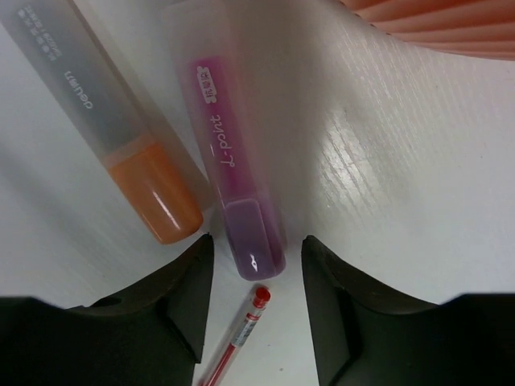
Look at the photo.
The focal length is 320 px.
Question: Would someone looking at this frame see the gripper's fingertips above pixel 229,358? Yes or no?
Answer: Yes.

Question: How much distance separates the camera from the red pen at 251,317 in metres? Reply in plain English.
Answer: 0.168 m.

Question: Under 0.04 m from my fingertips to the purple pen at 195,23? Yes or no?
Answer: No

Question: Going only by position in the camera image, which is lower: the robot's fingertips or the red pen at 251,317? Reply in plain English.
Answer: The red pen at 251,317 is lower in the camera image.

